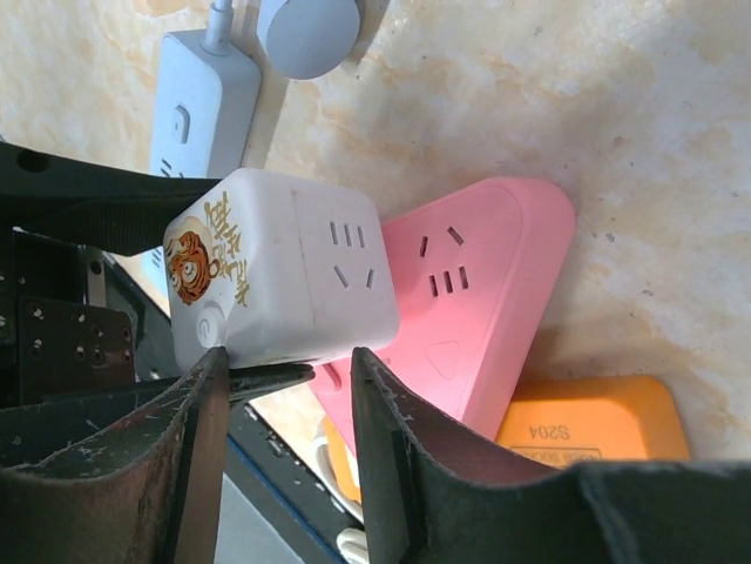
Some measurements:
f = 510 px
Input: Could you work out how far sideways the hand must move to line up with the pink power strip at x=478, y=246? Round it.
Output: right by 0.06 m
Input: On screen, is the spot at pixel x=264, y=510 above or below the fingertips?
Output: below
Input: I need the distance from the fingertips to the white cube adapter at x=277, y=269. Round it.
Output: 0.03 m
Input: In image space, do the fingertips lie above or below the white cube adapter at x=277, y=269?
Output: below
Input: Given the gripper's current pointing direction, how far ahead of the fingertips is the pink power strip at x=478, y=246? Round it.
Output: 0.03 m
